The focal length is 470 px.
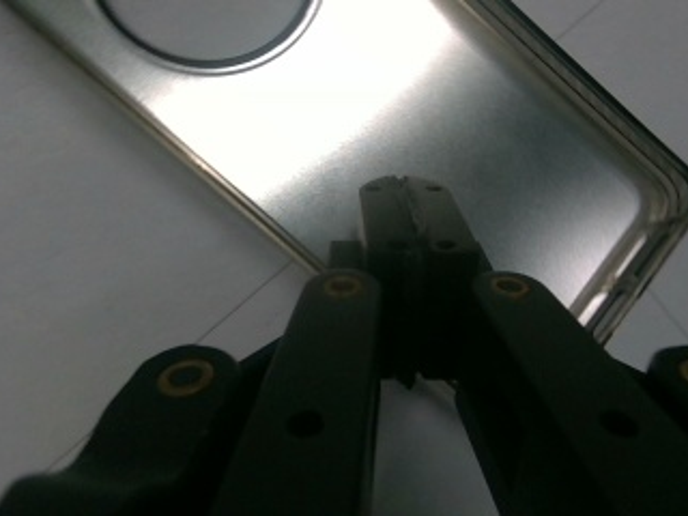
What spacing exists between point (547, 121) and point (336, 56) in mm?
56

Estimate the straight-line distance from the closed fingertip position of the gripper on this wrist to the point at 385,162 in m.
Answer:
0.020

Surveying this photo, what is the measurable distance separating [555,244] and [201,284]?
8.7cm

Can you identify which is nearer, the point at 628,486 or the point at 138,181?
the point at 628,486

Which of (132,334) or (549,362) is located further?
(132,334)

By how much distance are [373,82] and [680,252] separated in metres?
0.092

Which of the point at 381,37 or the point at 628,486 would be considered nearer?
the point at 628,486

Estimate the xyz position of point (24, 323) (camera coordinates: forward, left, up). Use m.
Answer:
(0.105, 0.070, -0.014)

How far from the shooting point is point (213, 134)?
11.1cm

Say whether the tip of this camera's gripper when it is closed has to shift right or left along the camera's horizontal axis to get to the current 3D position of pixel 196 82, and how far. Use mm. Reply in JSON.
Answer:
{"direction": "left", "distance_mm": 45}

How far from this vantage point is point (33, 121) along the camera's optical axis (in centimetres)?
10.9

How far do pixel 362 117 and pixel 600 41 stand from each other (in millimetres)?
68

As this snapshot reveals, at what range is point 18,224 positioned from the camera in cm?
10.7

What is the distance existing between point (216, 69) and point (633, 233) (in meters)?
0.112

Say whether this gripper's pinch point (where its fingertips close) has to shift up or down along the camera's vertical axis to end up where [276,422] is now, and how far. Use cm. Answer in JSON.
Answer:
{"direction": "down", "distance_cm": 2.1}

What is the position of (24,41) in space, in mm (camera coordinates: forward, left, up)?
(110, 73, 49)

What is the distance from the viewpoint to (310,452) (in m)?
0.043

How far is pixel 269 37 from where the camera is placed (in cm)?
11.4

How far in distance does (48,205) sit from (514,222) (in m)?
0.109

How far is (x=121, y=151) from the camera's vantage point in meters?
0.110

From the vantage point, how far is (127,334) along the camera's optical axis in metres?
0.107

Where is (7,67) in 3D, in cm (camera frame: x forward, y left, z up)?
(10.9, 7.6, 4.3)

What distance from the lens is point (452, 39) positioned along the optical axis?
117 mm

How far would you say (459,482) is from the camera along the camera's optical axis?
10.9 cm

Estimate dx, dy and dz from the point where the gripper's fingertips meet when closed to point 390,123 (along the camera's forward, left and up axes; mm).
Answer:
(7, -1, 29)
